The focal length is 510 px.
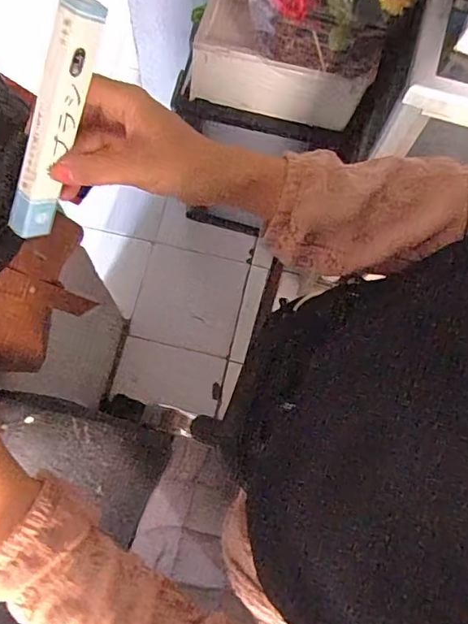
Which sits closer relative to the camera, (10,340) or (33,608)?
(33,608)

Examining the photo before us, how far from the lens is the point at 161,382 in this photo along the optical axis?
1.457 metres

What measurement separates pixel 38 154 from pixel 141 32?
1.199m

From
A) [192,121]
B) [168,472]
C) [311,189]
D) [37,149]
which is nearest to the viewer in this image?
[37,149]

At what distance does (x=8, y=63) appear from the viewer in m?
1.964

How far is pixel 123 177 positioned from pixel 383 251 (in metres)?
0.204

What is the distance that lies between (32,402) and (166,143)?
33.4 centimetres

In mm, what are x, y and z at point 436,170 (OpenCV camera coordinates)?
(151, -106, 394)

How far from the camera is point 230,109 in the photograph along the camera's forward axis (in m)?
1.076

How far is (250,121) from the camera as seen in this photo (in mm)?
1094

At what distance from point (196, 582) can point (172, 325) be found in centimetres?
73.0

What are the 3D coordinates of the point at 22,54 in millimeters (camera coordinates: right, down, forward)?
(-838, -1019, 2012)

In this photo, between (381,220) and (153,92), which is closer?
(381,220)

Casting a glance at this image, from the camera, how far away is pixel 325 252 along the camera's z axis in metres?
0.416

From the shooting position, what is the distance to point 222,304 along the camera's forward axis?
58.06 inches

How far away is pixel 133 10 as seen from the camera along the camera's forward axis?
130.4 centimetres

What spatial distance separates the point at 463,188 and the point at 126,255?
3.690 ft

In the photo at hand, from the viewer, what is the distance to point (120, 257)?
140.7cm

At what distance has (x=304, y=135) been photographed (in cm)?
110.4

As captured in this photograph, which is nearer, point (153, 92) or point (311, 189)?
point (311, 189)

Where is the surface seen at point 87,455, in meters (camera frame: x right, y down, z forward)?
(-0.169, 0.165, 0.577)

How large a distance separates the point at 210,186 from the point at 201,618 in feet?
0.945

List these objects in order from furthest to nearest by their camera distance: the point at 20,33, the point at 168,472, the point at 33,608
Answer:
the point at 20,33 > the point at 168,472 > the point at 33,608
